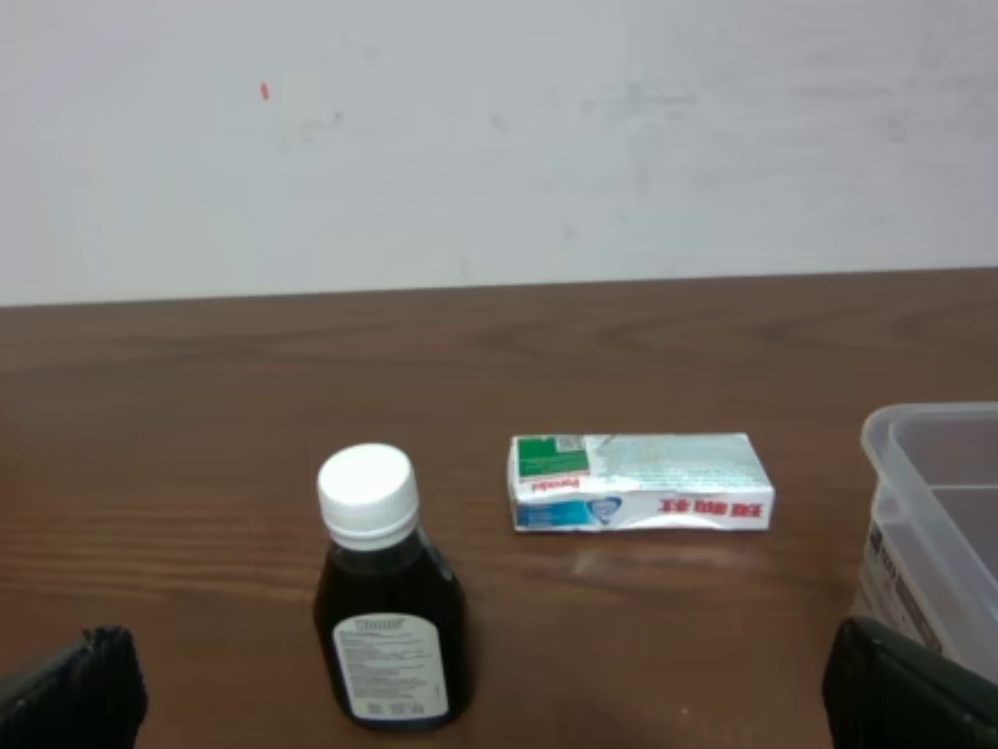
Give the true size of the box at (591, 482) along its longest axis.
Around 11.9 centimetres.
